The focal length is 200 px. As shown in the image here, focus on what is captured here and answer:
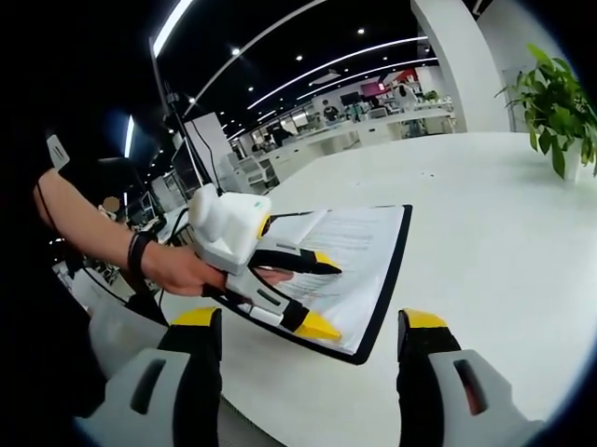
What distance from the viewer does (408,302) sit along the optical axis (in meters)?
0.200

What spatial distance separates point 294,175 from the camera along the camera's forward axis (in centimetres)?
102.9

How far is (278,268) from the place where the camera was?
0.879 feet

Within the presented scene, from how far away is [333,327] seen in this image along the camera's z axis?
0.191m

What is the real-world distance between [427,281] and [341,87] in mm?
6781

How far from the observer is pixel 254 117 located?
5.031m

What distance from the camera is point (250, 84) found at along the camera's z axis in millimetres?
3843

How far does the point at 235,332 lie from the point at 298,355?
0.118 meters

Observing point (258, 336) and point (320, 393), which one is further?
point (258, 336)

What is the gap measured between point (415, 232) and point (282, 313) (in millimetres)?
248

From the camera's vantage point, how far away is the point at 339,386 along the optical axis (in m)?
0.147

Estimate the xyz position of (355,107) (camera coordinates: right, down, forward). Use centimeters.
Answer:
(146.9, -357.3, 493.0)

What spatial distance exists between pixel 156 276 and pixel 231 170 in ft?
13.011

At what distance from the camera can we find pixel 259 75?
3.650 meters

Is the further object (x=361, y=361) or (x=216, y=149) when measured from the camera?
(x=216, y=149)

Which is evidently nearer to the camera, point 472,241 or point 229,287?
point 229,287

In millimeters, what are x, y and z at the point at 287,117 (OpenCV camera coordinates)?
(-559, -3318, 5258)
